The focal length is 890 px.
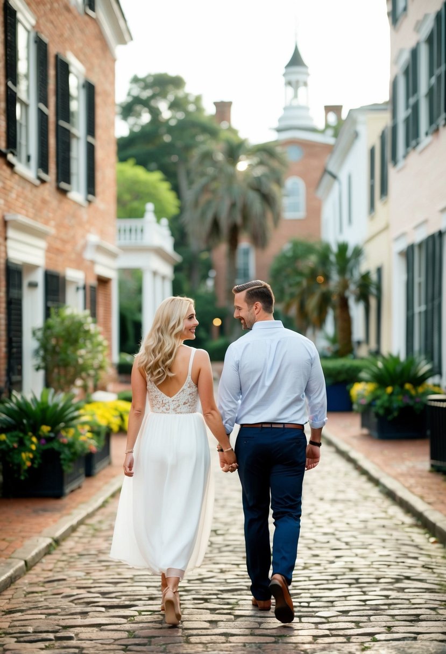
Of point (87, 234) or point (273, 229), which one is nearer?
point (87, 234)

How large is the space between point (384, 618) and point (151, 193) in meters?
46.5

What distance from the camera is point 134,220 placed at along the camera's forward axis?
3284 centimetres

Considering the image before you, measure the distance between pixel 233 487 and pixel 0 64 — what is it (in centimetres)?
575

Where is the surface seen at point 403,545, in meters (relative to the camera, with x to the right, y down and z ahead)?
(1.42, 1.72, 7.01)

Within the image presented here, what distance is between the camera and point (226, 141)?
124ft

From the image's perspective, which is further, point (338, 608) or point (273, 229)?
point (273, 229)

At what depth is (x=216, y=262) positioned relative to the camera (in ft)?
167

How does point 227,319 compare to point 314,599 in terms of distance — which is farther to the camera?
point 227,319

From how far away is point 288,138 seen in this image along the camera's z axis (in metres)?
51.7

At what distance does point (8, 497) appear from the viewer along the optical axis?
8938 mm

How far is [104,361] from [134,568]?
22.9 feet

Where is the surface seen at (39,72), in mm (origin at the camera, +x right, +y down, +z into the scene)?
(-2623, -3632, 12703)

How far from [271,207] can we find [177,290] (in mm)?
16101

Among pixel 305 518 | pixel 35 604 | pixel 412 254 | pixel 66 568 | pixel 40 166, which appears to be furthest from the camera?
pixel 412 254

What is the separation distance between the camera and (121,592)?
5.64m

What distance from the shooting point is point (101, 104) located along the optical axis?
690 inches

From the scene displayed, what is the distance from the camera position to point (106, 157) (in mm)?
17906

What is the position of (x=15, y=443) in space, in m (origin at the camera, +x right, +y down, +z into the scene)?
(-2.01, 1.13, 8.62)

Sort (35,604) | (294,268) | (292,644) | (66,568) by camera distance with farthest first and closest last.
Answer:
(294,268) > (66,568) > (35,604) > (292,644)

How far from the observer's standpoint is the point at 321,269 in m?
22.9

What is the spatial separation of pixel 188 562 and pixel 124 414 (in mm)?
8887

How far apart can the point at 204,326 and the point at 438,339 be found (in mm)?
34804
